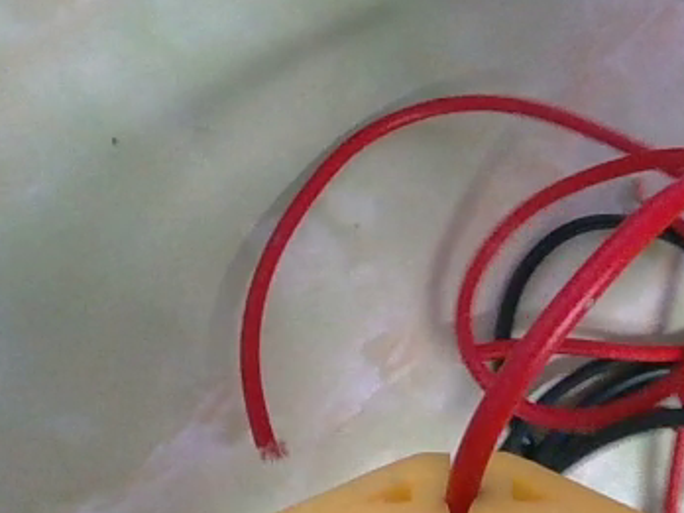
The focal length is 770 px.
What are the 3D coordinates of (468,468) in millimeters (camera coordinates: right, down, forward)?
(12, 21, 75)

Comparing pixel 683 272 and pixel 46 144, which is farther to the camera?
pixel 683 272

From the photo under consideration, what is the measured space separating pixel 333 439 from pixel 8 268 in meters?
0.060

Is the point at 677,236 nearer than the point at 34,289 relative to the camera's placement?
No

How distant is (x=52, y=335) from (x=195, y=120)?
0.043 m

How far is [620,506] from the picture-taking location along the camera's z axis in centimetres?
7.6

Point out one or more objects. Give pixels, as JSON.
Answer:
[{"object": "red cable", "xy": [598, 278]}]

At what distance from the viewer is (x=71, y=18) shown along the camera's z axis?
0.139 metres

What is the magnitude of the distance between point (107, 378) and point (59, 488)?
18mm

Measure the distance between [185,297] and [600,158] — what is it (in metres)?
0.089

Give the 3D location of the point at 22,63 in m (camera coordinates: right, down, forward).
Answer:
(-0.053, -0.033, 0.136)

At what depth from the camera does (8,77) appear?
0.445 ft

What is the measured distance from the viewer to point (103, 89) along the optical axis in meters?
0.139

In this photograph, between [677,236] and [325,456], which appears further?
[677,236]

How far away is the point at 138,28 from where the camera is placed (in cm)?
14.1

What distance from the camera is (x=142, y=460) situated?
13.3cm

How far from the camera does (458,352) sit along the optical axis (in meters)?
0.147

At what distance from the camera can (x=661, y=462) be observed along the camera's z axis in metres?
0.154
